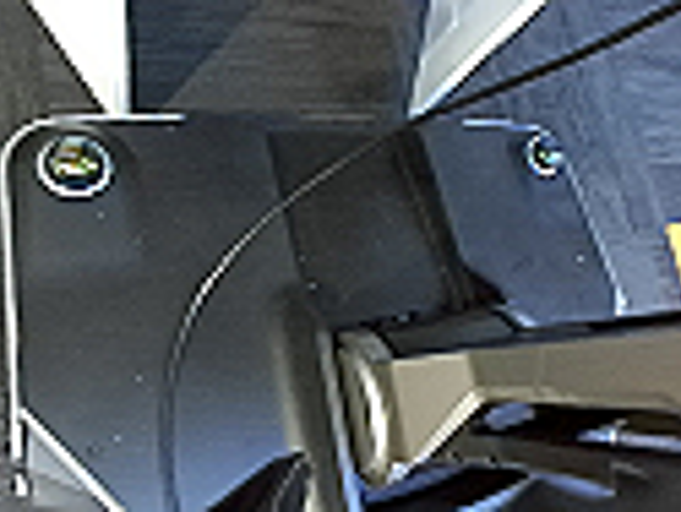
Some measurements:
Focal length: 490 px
The offset in depth of the spot at <427, 46> relative to the spot at <117, 296> is fifty-three centimetres.
The Euclidean distance from the spot at <231, 24> to the spot at <667, 187> measures one hundred ten centimetres.
The spot at <95, 400> has a depth from the camera of thirty-eight centimetres.
